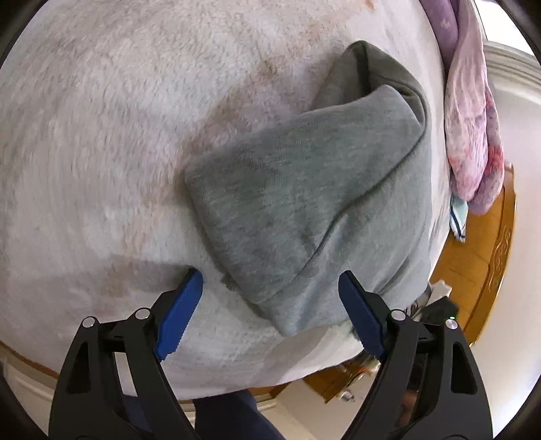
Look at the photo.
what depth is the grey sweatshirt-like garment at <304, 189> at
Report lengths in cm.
approx. 10.5 centimeters
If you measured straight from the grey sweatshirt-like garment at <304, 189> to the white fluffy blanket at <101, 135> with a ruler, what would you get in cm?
approx. 9.8 centimeters
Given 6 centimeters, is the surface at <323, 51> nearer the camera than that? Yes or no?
no
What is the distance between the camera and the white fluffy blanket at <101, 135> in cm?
approx. 5.7 centimeters
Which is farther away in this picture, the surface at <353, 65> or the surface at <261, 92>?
the surface at <353, 65>
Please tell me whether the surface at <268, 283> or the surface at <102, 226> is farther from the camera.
the surface at <268, 283>
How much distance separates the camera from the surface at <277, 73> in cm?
approx. 9.0 centimeters
